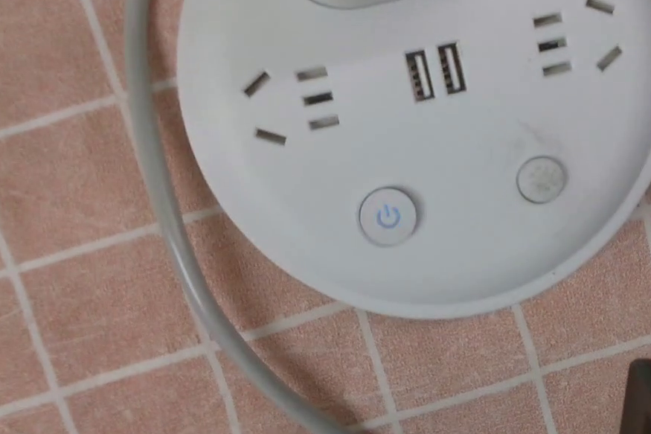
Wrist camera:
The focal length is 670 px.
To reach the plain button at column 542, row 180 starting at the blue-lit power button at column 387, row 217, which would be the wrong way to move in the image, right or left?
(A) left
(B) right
A
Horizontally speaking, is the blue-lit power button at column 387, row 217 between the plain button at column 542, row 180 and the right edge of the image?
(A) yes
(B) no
B
